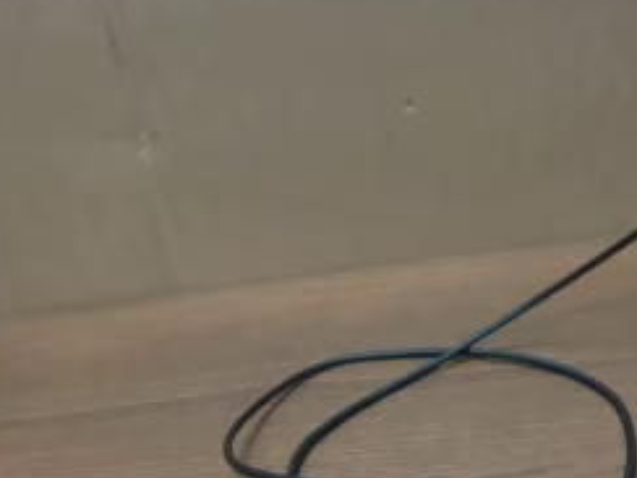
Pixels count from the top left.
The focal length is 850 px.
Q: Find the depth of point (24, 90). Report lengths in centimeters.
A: Its depth is about 61.2 cm.
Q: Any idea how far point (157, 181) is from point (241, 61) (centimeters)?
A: Roughly 10.9 cm in a straight line.
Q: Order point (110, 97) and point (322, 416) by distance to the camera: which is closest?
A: Point (322, 416) is the nearer one.
